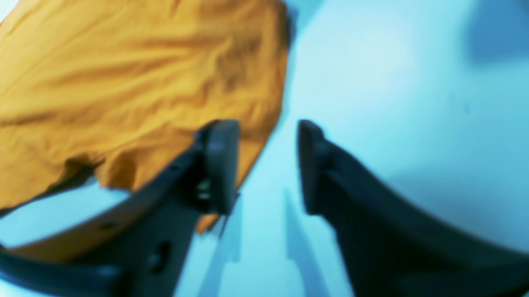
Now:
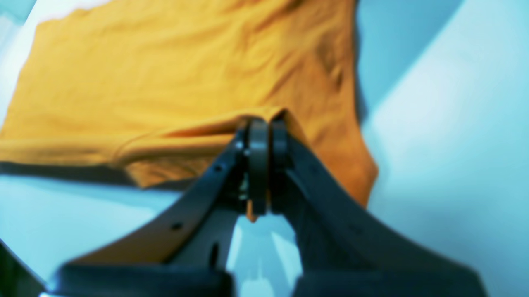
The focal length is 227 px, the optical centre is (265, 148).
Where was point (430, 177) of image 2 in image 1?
[340, 106]
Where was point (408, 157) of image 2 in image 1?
[323, 90]
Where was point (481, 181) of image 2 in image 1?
[382, 104]
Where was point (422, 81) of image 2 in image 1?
[335, 16]
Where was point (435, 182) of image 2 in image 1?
[345, 109]
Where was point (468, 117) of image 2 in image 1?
[373, 47]
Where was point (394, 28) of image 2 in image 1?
out of view
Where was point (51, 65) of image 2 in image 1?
out of view
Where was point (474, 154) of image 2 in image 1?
[377, 81]
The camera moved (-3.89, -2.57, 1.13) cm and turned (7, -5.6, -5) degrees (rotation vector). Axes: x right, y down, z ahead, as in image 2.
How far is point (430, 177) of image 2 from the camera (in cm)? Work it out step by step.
In image 1: (340, 106)
Lens distortion: small
With the camera's turn undone = (340, 106) rotated by (-7, 5.6, 5) degrees = (367, 141)
Shift in x = 367 - 430 = -63 px
Pixels from centre = 367 - 265 = 102 px
Depth = (focal length * move right - pixels from centre * move ahead) / shift = (227 * (-3.89) - 102 * 1.13) / (-63) = (-883.03 - 115.26) / (-63) = -998.29 / (-63) = 15.8 cm
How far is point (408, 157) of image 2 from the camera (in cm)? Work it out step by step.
In image 1: (323, 90)
Lens distortion: small
With the camera's turn undone = (323, 90) rotated by (-7, 5.6, 5) degrees = (349, 124)
Shift in x = 349 - 408 = -59 px
Pixels from centre = 349 - 265 = 84 px
Depth = (focal length * move right - pixels from centre * move ahead) / shift = (227 * (-3.89) - 84 * 1.13) / (-59) = (-883.03 - 94.92) / (-59) = -977.95 / (-59) = 16.6 cm
